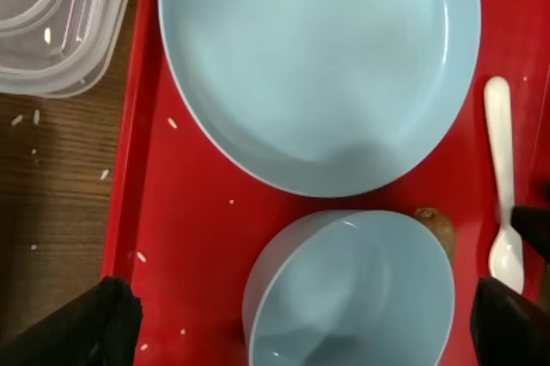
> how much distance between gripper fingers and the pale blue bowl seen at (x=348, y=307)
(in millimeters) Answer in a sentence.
From the end effector fingertips to the pale blue bowl seen at (x=348, y=307) it is 194 millimeters.
